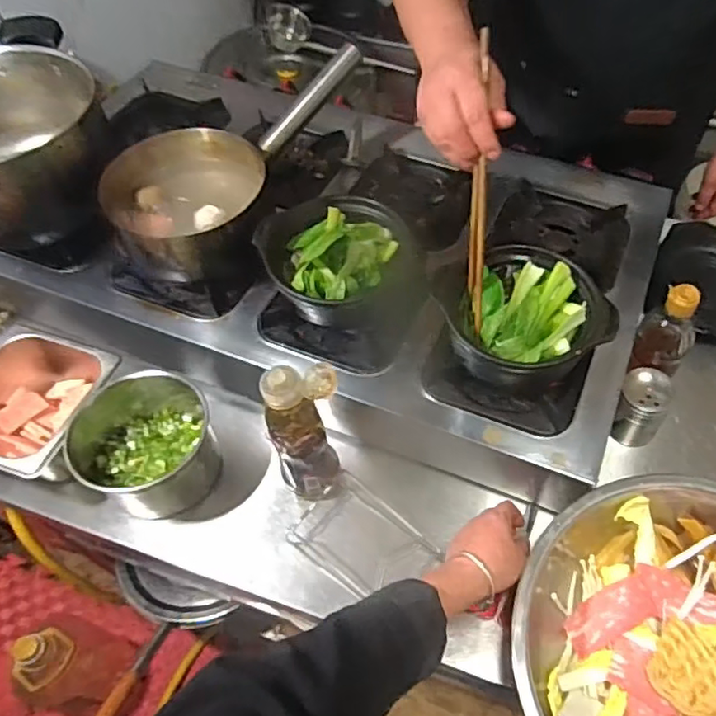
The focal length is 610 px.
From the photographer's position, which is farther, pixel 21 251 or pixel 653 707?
pixel 21 251

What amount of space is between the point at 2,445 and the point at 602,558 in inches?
28.27

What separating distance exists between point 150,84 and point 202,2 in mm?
793

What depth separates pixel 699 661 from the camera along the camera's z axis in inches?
21.94

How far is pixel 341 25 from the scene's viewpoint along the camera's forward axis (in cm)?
175.5

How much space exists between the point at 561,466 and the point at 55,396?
26.00 inches

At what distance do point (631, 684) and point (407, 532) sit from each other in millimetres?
284

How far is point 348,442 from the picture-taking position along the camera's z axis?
2.613ft

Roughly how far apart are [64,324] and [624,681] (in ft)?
2.98

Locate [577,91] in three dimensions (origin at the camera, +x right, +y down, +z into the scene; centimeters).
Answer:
(31.6, -37.4, 83.8)

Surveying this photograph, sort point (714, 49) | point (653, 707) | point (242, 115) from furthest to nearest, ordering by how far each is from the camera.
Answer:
point (242, 115), point (714, 49), point (653, 707)

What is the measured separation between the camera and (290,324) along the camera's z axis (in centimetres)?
77.9

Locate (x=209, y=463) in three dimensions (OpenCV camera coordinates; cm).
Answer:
(-17.7, 13.3, 77.4)

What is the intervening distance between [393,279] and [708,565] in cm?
48.5

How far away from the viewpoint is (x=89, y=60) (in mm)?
1405

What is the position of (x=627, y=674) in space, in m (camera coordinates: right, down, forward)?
(0.275, 0.321, 0.575)

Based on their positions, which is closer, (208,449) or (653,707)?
(653,707)

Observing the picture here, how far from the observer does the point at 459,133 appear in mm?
613

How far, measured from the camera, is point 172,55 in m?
1.63

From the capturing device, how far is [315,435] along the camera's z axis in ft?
2.13

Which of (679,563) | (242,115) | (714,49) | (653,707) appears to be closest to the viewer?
(653,707)

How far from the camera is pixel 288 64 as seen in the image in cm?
174.5

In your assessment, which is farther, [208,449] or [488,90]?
[208,449]
